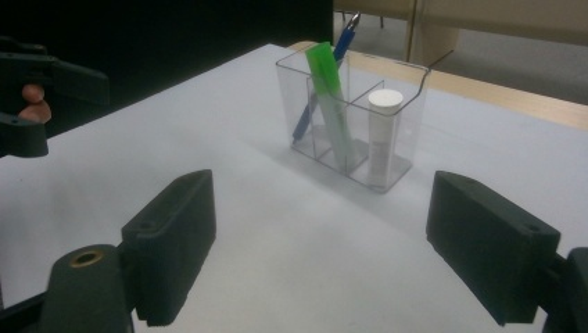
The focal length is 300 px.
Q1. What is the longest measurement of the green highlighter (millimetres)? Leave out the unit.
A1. 116

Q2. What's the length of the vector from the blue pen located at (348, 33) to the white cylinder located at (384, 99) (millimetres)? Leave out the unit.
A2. 84

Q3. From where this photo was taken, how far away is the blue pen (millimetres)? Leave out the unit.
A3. 276

